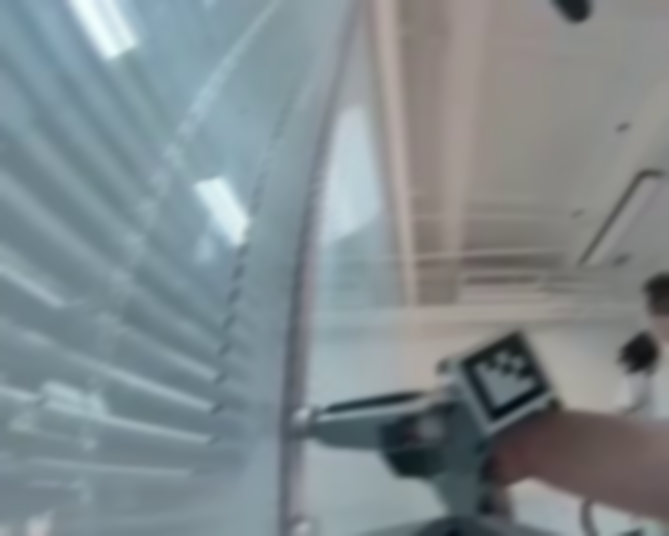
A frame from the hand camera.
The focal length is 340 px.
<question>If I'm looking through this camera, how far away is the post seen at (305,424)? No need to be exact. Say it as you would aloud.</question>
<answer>Twenty-seven centimetres</answer>
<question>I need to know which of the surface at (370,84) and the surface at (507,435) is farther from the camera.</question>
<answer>The surface at (370,84)</answer>
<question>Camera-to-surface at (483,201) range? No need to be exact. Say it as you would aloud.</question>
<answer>Three hundred five centimetres</answer>
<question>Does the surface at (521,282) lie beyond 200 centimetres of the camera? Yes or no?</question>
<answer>Yes</answer>
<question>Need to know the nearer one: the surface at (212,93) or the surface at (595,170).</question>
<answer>The surface at (212,93)</answer>
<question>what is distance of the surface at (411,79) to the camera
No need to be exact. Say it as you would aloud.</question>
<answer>Two hundred thirty-seven centimetres</answer>
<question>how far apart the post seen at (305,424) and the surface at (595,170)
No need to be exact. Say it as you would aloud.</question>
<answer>Three hundred twenty-nine centimetres</answer>
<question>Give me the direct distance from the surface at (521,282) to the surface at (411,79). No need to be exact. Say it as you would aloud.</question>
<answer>Two hundred twenty-five centimetres</answer>
